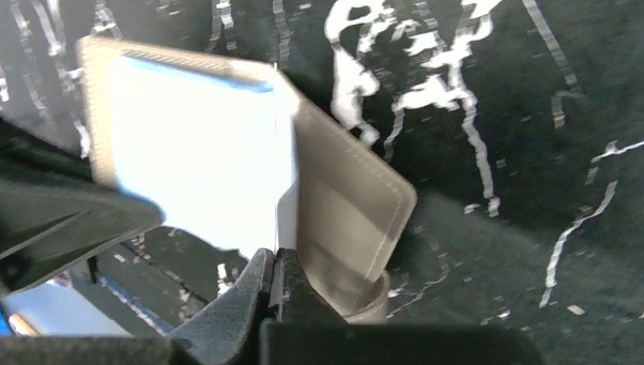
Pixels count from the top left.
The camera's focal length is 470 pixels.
The distance from the camera to pixel (253, 324) is 8.2 cm.
Measured in 3D, the distance from pixel (223, 273) to pixel (73, 40) is 16.4 cm.
Of the two, pixel (35, 298) and pixel (223, 273), the one nearest the camera is pixel (223, 273).
The real-world distance between pixel (441, 150) and pixel (35, 298) is approximately 60.8 cm.
Measured in 3D, the distance from pixel (253, 324) to pixel (631, 88) is 11.6 cm.
